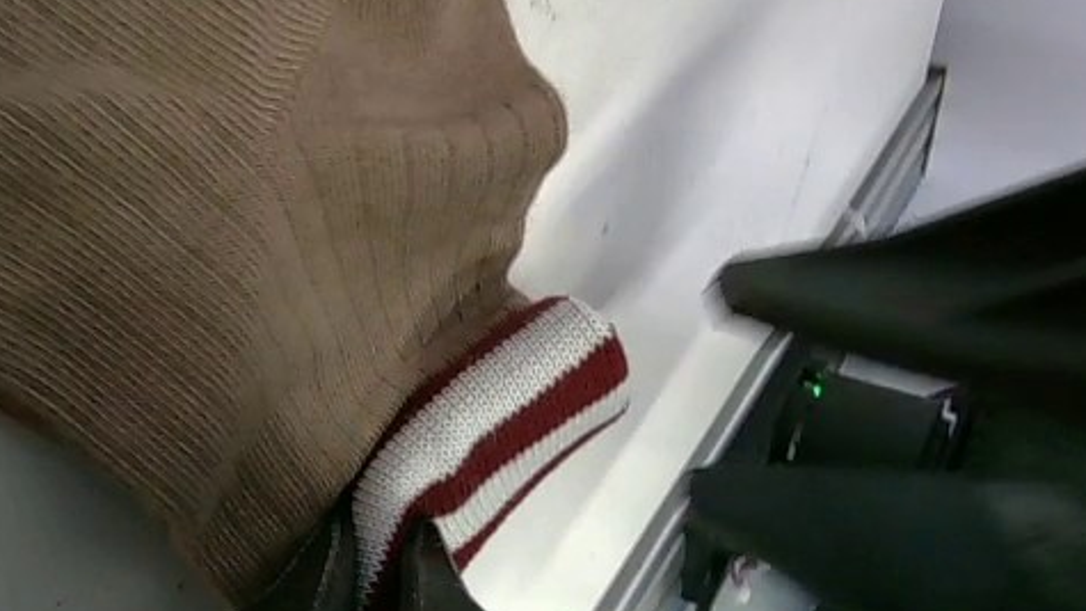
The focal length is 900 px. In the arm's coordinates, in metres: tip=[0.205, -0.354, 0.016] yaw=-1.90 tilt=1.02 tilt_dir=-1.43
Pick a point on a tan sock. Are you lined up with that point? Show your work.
Tan sock: at (104, 172)
Spot straight below the gripper: (338, 516)
Offset right in the picture ~ -0.045 m
Offset up in the picture ~ 0.067 m
Picture right, in the arm's axes = (cos(yaw), sin(yaw)) = (cos(-1.90), sin(-1.90)) = (-0.323, -0.946)
Picture up, in the arm's axes = (-sin(yaw), cos(yaw)) = (0.946, -0.323)
Move = offset right * picture right + offset up * picture up = -0.045 * (-0.323, -0.946) + 0.067 * (0.946, -0.323) = (0.078, 0.021) m
Target = tip + move = (0.205, -0.354) + (0.078, 0.021) = (0.283, -0.333) m
Length of the move = sqrt(0.078**2 + 0.021**2) = 0.081 m
Lined up (within 0.02 m)? 0.081 >= 0.02, so no
